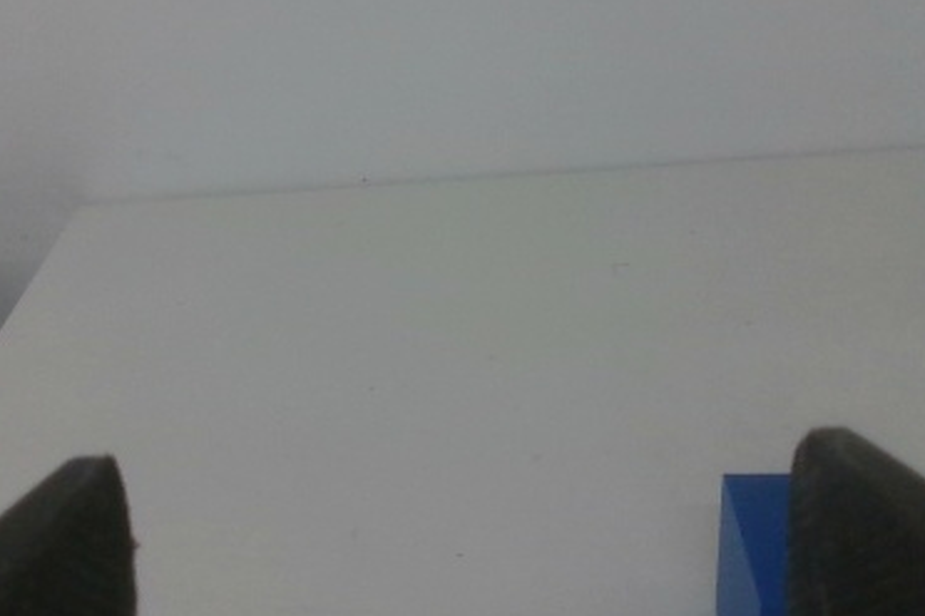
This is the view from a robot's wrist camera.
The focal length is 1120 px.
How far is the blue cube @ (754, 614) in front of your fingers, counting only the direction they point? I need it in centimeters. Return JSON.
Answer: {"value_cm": 13.5}
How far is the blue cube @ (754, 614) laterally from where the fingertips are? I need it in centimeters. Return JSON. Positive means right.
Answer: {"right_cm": 7.9}
